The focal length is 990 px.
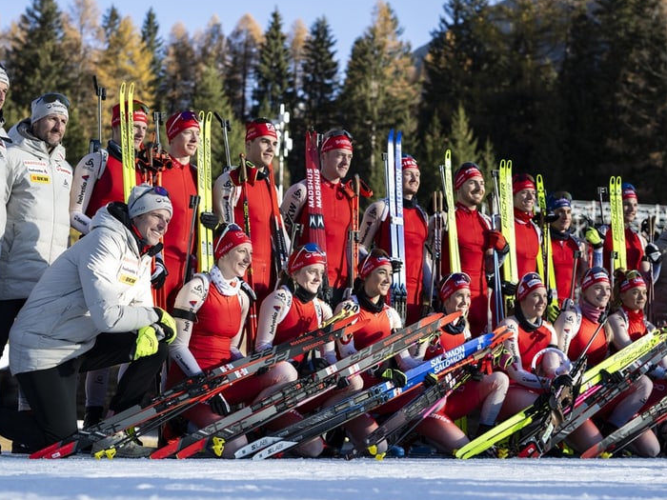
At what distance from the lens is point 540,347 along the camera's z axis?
6.90 metres

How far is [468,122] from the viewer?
48.7 m

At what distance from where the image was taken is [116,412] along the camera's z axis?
5.40m

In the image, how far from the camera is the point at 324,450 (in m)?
6.06

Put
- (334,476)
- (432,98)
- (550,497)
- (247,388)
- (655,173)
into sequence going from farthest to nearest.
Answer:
(432,98)
(655,173)
(247,388)
(334,476)
(550,497)

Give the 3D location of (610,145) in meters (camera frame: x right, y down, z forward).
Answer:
(12.59, -4.77, 44.80)

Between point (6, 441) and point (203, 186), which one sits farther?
point (6, 441)

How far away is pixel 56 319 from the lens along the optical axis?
15.9 ft

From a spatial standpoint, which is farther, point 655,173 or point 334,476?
point 655,173

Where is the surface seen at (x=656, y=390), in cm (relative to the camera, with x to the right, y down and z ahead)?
(241, 105, 733)

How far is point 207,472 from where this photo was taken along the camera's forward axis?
3.63m

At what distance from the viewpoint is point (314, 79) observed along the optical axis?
5842 cm

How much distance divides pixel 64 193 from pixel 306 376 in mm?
1729

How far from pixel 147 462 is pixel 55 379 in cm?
75

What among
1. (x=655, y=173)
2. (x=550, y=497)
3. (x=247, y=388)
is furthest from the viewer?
(x=655, y=173)

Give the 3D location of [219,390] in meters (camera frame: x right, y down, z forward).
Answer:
(-0.64, 0.79, 5.54)

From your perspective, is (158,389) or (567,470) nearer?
(567,470)

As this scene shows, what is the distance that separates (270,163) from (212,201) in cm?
48

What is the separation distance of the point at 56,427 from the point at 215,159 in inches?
1355

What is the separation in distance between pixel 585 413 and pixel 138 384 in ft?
10.7

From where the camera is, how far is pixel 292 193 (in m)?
6.92

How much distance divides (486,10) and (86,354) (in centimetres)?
5437

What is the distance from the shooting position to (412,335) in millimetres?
6183
